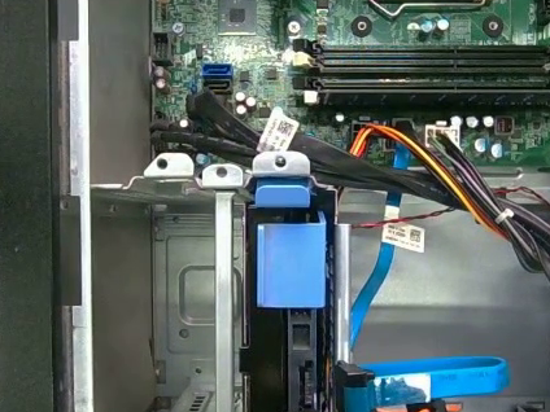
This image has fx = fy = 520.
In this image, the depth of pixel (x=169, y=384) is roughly 30.9 centimeters.
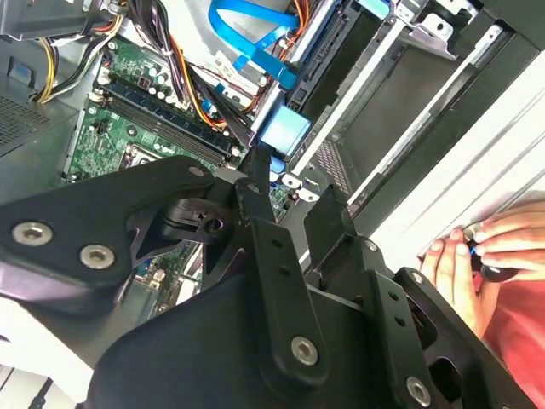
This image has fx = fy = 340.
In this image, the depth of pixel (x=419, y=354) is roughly 7.9 centimeters.
